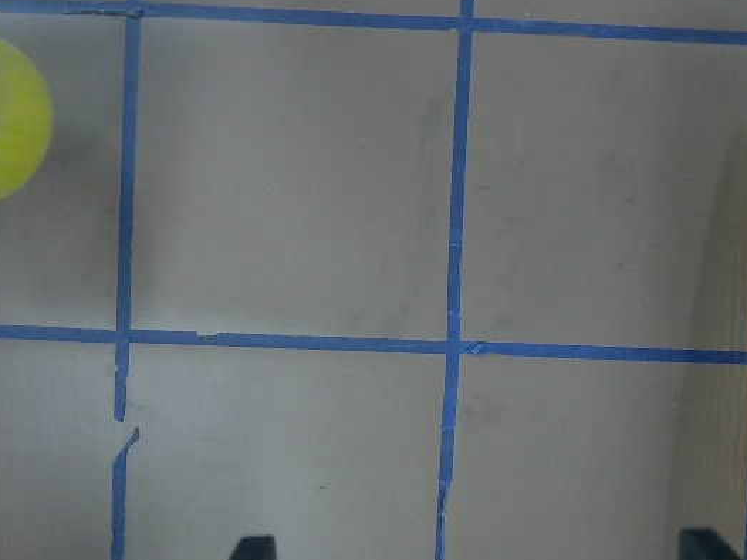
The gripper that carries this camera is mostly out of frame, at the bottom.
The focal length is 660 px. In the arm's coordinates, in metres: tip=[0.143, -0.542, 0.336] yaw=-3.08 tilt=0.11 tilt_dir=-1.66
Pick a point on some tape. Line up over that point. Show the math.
Tape: at (10, 130)
Where the gripper would land: (435, 393)
Gap right in the picture ~ -0.267 m
Gap up in the picture ~ 0.180 m
Picture right, in the arm's axes = (cos(yaw), sin(yaw)) = (cos(-3.08), sin(-3.08)) = (-0.998, -0.062)
Picture up, in the arm's axes = (-sin(yaw), cos(yaw)) = (0.062, -0.998)
Move = gap right * picture right + gap up * picture up = -0.267 * (-0.998, -0.062) + 0.180 * (0.062, -0.998) = (0.278, -0.163) m
New position = tip + move = (0.143, -0.542) + (0.278, -0.163) = (0.421, -0.705) m
Length of the move = sqrt(0.278**2 + (-0.163)**2) = 0.322 m
Lined up already (within 0.02 m)? 0.322 >= 0.02, so no
